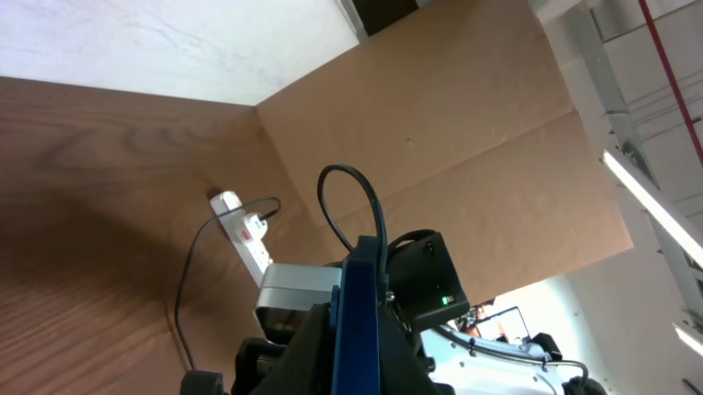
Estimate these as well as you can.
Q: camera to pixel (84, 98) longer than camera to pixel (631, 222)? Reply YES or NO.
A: NO
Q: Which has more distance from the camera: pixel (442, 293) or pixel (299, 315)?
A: pixel (442, 293)
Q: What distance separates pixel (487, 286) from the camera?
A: 1034 millimeters
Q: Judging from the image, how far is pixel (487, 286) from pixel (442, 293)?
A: 872 millimeters
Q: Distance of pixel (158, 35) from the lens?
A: 478 millimeters
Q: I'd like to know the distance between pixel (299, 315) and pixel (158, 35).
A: 481 millimeters
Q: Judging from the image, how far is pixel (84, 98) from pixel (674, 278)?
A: 4365 millimeters
